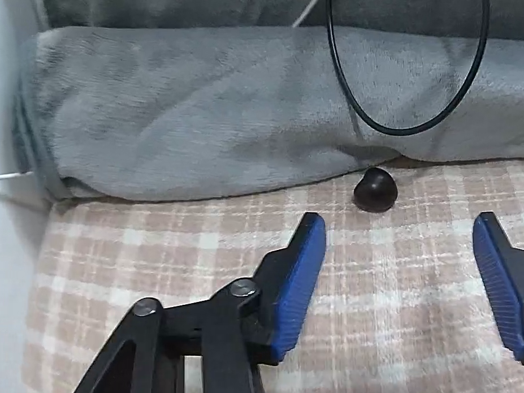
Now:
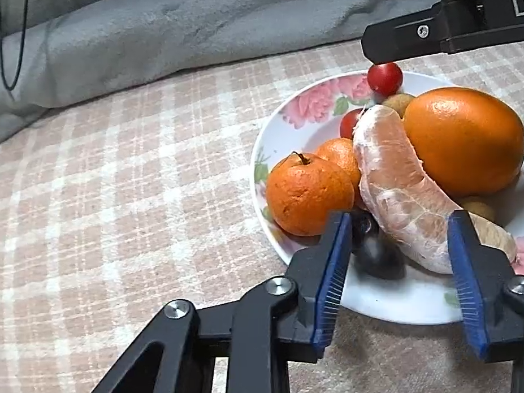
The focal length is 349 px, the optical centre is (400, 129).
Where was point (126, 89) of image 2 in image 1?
[520, 159]
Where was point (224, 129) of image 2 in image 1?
out of view
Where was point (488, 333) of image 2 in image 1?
on the gripper
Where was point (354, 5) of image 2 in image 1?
out of view
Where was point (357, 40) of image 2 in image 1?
out of view
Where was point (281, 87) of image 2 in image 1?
out of view
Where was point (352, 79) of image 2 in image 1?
out of view
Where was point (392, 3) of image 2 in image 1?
out of view
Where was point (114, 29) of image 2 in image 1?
out of view
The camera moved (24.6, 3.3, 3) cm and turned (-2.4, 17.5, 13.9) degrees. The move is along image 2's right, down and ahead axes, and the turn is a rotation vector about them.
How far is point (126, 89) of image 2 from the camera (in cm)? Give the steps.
Same point in image 1: (520, 159)
Lens distortion: too large to triangulate
Estimated depth ≈ 22.9 cm
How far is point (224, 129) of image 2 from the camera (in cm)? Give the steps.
Same point in image 1: out of view, so can't triangulate
Estimated depth ≈ 22.5 cm
